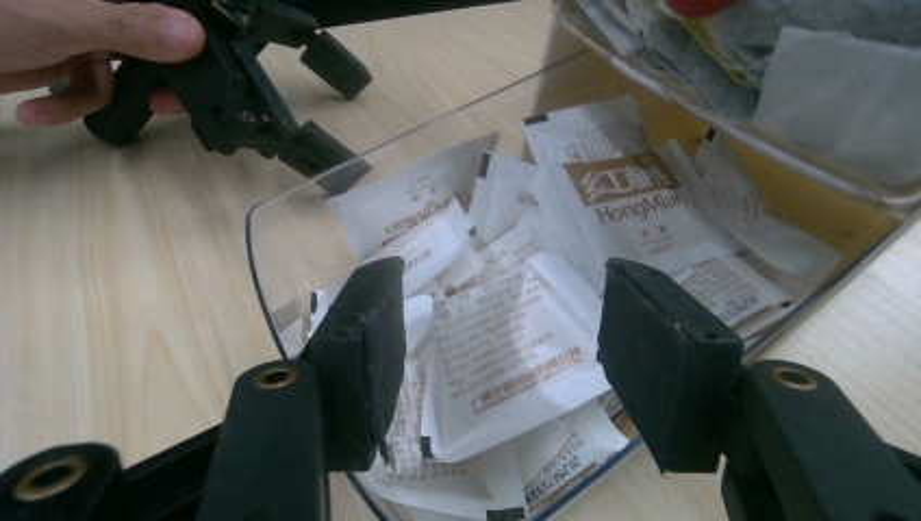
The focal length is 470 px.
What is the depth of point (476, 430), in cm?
11.8
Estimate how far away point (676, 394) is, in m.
0.072
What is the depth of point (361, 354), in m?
0.070
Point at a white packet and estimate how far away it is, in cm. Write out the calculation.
Position in the image: (387, 205)
Endpoints: (342, 230), (476, 173)
Apparent size = √((476 - 342)² + (230 - 173)²) = 146 px
Actual size ≈ 5.4 cm
Distance = focal length × actual size / apparent size = 470 × 5.4 / 146 = 17.4 cm
